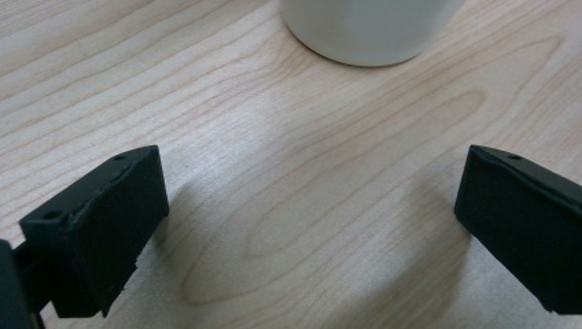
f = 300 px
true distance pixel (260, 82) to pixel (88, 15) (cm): 8.5
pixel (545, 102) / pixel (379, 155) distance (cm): 7.3
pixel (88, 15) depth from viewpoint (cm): 13.0
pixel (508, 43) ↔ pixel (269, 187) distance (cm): 12.2
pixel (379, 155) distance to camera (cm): 10.7
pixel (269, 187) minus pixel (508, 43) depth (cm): -2.7
